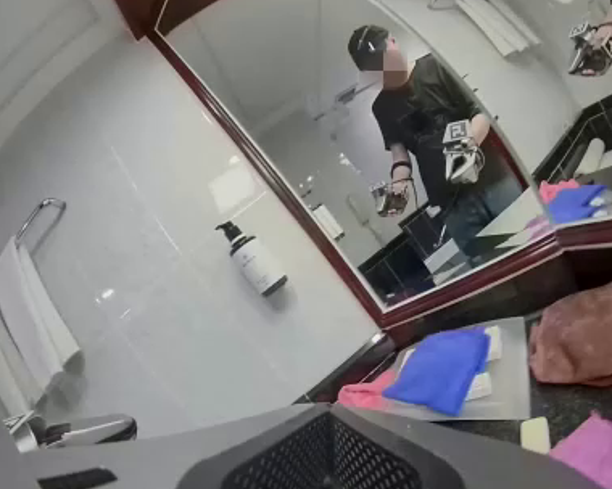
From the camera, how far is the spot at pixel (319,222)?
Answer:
Roughly 52.3cm.
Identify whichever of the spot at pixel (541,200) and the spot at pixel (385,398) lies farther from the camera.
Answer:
The spot at pixel (385,398).
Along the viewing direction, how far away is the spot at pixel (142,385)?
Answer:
Roughly 44.6cm.
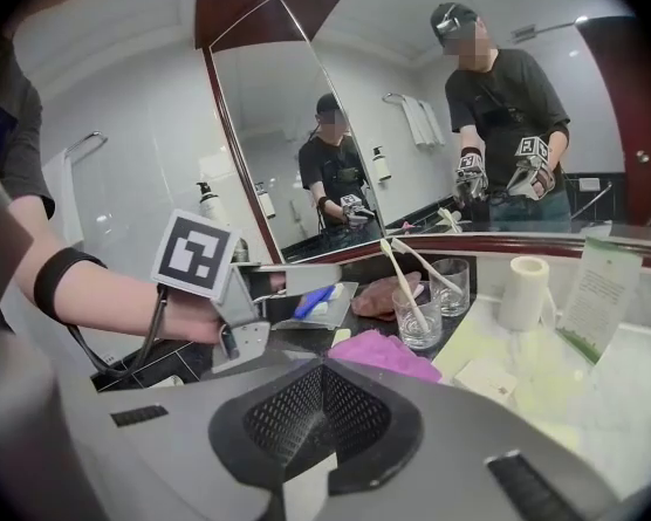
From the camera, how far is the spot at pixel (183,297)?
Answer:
Roughly 14.5cm.
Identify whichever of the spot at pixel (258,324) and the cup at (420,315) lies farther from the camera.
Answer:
The cup at (420,315).
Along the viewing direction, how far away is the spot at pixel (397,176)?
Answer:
Roughly 92.6cm.
